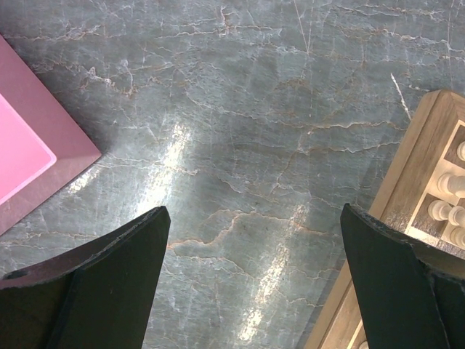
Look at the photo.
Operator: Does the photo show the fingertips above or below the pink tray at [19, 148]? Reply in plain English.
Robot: In the photo, the fingertips are below the pink tray at [19, 148].
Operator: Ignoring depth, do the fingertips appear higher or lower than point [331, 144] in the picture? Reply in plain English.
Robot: The fingertips are lower in the picture.
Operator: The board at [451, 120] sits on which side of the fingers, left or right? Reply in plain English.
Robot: Relative to the end effector, the board at [451, 120] falls on the right.
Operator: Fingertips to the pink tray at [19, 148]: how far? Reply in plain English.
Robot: The distance from the fingertips to the pink tray at [19, 148] is 20.6 cm.
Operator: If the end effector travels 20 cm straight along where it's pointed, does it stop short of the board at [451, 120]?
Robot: No.
